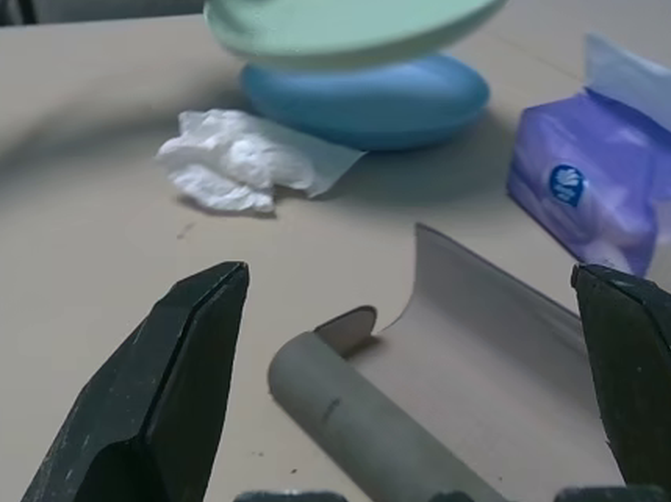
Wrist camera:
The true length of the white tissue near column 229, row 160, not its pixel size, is 92 millimetres.
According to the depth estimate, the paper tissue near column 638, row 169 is 308 millimetres from the camera.
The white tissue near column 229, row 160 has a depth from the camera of 350 millimetres.
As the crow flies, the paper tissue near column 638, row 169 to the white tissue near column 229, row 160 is 218 millimetres.
